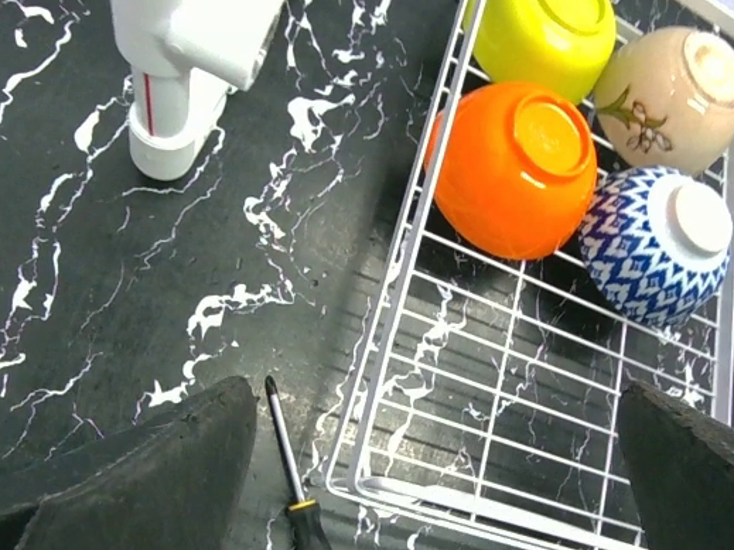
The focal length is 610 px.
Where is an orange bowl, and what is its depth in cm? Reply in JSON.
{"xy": [519, 159], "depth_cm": 34.5}
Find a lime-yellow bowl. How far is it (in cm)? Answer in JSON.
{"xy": [549, 26], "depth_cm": 38.8}
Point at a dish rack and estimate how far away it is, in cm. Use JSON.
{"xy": [498, 357], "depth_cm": 42.0}
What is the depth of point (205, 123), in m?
0.345
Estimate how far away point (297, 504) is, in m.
0.335
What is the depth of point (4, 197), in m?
0.321
